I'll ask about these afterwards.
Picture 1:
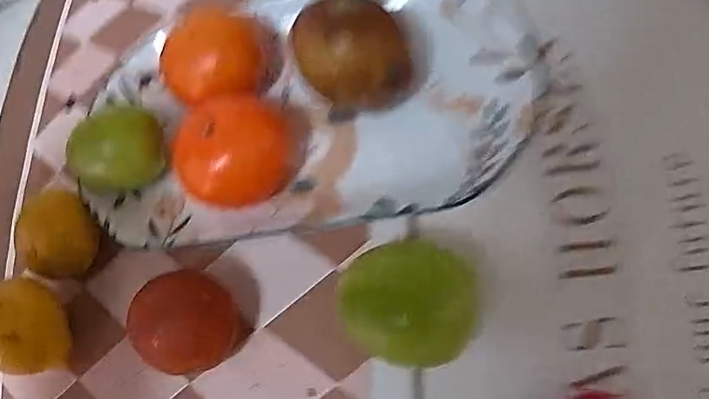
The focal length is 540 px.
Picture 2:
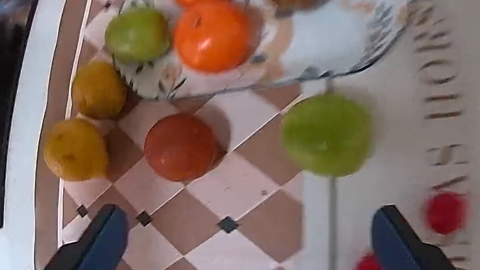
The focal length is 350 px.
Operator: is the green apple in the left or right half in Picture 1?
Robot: Left
